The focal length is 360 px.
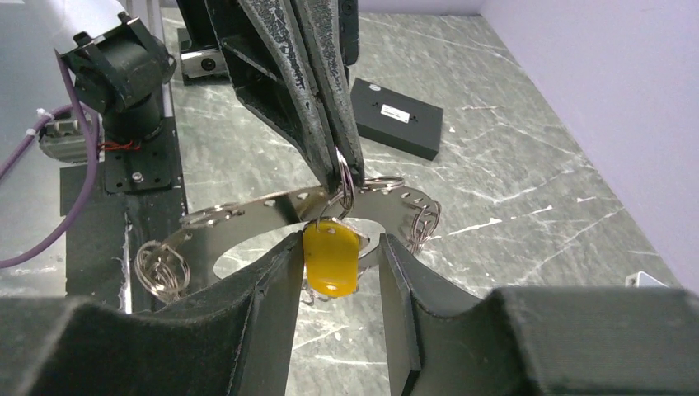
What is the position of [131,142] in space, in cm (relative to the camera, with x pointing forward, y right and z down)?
(43.9, -27.8, -6.7)

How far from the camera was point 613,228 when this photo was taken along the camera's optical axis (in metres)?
0.600

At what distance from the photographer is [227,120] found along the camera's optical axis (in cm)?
51.4

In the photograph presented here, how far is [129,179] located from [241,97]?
0.353 m

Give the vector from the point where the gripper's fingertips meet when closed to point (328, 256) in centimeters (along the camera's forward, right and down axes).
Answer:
(-0.5, -0.5, 0.6)

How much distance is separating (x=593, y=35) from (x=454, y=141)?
0.333 meters

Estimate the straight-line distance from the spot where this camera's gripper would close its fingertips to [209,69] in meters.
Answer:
0.097

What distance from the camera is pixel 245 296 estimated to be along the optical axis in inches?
3.18

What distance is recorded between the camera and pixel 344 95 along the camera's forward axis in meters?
0.108

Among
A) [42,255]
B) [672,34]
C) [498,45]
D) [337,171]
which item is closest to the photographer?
[337,171]

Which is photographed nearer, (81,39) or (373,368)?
(81,39)

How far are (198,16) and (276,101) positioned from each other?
51 millimetres

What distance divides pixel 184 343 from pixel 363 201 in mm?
102

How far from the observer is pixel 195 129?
49.3cm

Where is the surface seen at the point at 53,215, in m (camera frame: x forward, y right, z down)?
(0.387, -0.332, 0.021)

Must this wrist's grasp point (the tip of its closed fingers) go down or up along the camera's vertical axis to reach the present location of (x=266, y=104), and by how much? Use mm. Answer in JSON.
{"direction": "up", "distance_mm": 57}

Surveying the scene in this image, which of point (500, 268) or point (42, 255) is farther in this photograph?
point (500, 268)

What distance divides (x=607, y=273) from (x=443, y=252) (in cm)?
27.6

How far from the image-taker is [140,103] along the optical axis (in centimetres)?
40.6

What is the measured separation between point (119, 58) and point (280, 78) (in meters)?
0.319

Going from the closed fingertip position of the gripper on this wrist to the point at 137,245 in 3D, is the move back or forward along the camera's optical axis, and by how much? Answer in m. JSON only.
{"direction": "forward", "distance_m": 0.245}

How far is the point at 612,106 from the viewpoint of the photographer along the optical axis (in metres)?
0.634

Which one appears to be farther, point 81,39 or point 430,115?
point 430,115

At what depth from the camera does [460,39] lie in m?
0.778

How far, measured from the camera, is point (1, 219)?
0.373 metres

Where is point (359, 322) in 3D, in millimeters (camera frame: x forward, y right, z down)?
(415, 4, 146)

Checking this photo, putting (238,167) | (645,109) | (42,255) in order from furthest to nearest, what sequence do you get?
1. (645,109)
2. (238,167)
3. (42,255)
